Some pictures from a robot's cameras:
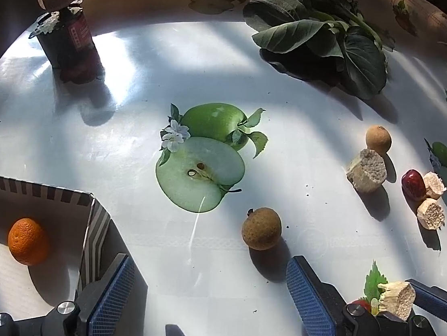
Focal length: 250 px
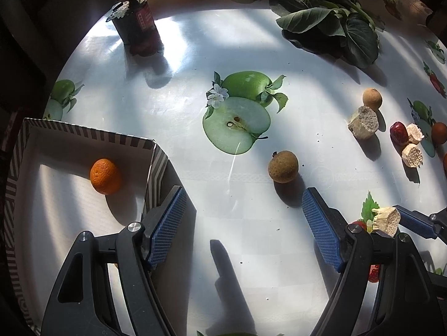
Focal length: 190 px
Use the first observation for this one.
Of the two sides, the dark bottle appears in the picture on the left.
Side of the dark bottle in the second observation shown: left.
